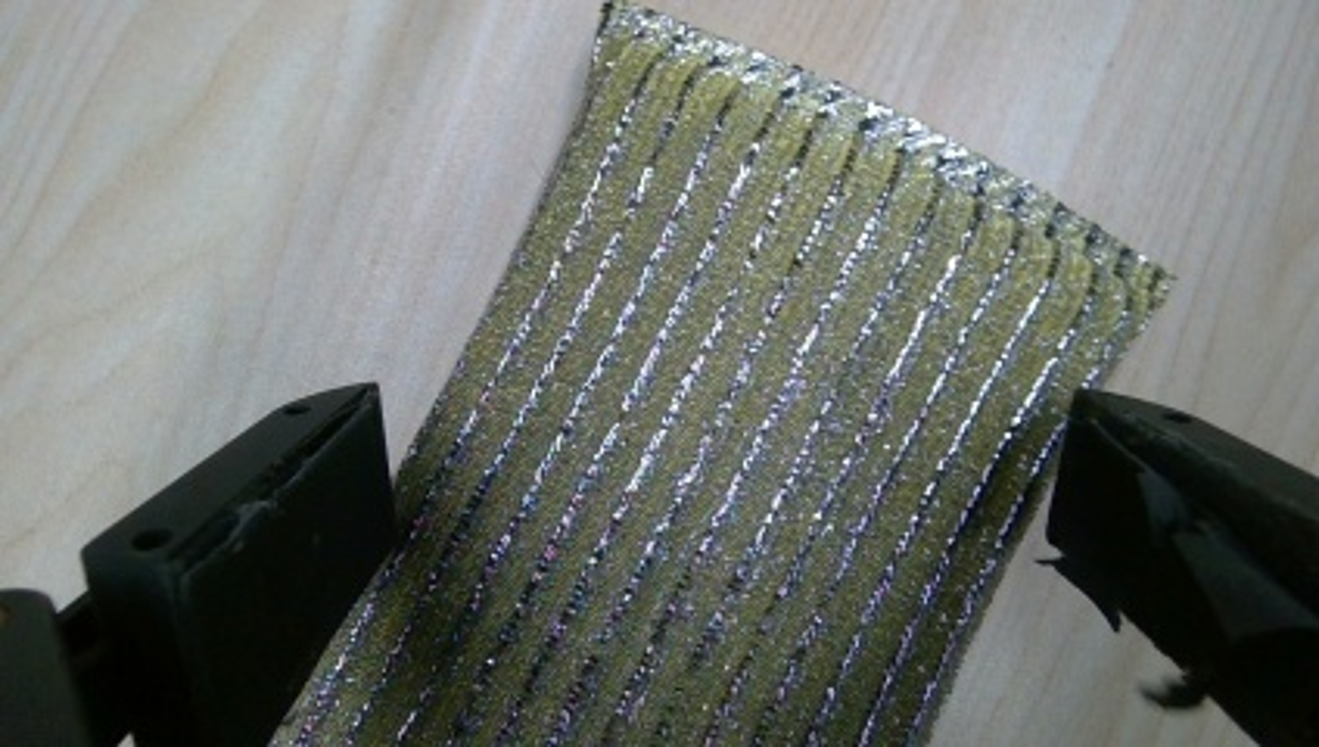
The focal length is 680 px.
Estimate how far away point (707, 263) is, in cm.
10.8
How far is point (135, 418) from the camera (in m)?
0.114
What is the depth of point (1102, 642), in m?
0.110
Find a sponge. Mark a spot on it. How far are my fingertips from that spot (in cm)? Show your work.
Where the fingertips would meet: pixel (717, 418), depth ≈ 11.4 cm
Sponge: pixel (748, 452), depth ≈ 10.6 cm
Forward = object depth - fingertip depth = 10.6 - 11.4 = -0.8 cm
Right of the fingertips ≈ 0.4 cm
Down from the fingertips ≈ 0.5 cm
Straight-line distance = √(forward² + right² + down²) = √((-0.8)² + 0.4² + 0.5²) = 1.0 cm
